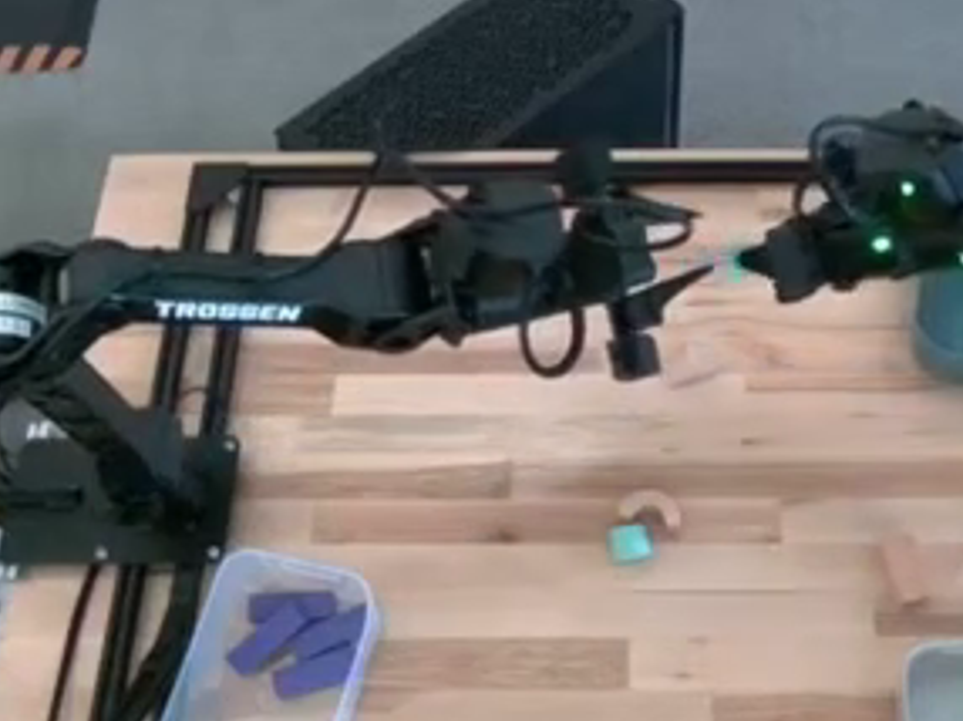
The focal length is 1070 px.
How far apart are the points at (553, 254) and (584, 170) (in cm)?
7.1
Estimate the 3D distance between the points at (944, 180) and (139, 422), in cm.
66.0
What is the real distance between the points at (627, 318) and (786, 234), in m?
0.14
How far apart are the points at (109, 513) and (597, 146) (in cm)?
53.3
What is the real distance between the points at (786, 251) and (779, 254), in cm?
0.6
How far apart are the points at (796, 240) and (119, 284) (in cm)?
44.3
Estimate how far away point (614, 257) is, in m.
0.74
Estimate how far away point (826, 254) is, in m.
0.80
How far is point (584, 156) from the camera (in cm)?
79.7
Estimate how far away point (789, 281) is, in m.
0.76
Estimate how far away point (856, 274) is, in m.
0.81
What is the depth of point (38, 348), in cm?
66.0
